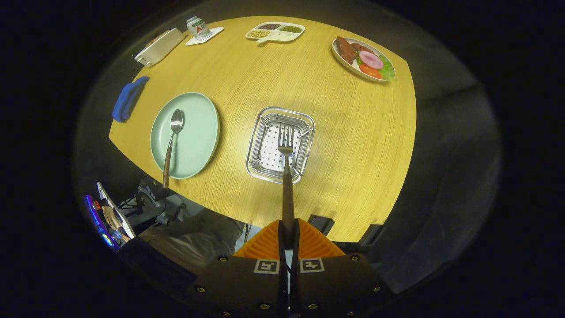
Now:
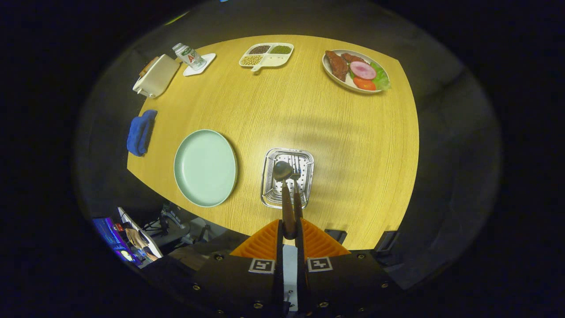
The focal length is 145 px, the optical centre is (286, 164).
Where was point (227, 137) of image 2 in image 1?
[216, 100]
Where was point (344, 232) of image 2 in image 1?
[331, 220]
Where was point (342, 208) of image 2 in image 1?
[332, 192]
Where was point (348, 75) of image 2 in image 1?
[355, 61]
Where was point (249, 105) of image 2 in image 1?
[246, 71]
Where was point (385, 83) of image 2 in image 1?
[391, 75]
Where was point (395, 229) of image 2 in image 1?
[381, 223]
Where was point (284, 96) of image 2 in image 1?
[286, 68]
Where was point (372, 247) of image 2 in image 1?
[357, 240]
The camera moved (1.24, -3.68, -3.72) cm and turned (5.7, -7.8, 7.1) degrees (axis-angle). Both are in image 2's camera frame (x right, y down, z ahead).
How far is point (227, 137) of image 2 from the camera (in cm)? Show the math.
In image 1: (216, 100)
Lens distortion: too large to triangulate
Estimated depth ≈ 34.5 cm
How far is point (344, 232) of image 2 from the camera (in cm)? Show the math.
In image 1: (331, 220)
Lens distortion: too large to triangulate
Estimated depth ≈ 28.6 cm
